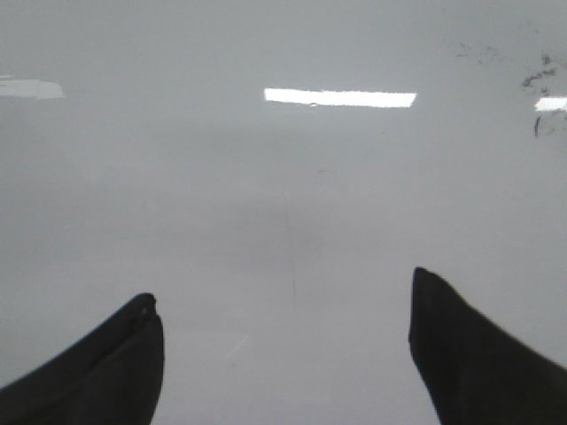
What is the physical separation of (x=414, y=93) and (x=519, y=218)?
0.119 meters

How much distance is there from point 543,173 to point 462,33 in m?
0.117

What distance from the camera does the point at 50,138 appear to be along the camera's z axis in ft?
1.098

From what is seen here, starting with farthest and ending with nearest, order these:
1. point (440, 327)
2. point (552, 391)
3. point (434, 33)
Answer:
point (434, 33) > point (440, 327) > point (552, 391)

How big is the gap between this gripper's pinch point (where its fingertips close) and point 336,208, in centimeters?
21.2

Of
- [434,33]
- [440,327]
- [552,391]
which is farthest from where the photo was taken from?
[434,33]

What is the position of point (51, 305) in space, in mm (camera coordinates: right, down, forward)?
(-187, 82, 347)

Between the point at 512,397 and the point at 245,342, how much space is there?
287mm

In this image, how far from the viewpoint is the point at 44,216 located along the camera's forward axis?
0.343 meters

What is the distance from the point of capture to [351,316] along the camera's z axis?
33.0 centimetres

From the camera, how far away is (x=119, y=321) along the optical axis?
9.6 centimetres

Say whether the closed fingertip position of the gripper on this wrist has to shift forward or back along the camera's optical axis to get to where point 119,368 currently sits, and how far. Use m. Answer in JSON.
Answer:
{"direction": "back", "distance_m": 0.027}

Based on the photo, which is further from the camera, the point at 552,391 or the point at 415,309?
the point at 415,309

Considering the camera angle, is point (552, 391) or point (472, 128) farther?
point (472, 128)

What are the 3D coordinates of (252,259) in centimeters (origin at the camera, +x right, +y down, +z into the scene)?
(-2.6, 4.3, 33.1)

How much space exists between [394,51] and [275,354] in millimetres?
244

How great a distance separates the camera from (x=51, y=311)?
1.140 feet

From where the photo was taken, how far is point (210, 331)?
339 mm

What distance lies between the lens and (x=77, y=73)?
328 mm

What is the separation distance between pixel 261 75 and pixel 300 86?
0.097ft

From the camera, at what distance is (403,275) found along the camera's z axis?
32.5 centimetres

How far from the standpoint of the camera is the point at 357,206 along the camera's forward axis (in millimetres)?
324

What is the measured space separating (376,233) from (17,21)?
1.022 feet

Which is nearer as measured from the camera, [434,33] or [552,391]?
[552,391]

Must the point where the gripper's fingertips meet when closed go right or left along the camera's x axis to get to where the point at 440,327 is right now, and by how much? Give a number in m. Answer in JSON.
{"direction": "right", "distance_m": 0.034}

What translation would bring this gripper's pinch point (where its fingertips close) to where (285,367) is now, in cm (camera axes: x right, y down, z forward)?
(-0.2, 9.6, 22.1)

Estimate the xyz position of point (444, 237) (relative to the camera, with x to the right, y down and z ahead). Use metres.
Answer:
(0.117, 0.026, 0.322)
